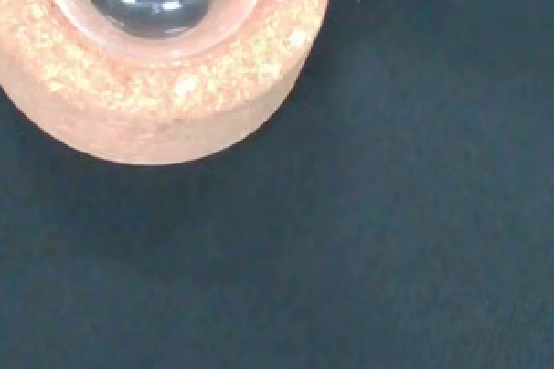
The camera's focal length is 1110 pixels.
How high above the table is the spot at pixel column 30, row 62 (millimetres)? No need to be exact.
29
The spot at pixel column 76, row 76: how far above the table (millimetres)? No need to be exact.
30
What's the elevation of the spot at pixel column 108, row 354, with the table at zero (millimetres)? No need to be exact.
0
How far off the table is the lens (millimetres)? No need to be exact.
242
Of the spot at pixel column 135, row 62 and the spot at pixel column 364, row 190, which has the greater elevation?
spot at pixel column 135, row 62
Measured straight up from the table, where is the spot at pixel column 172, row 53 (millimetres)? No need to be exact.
30
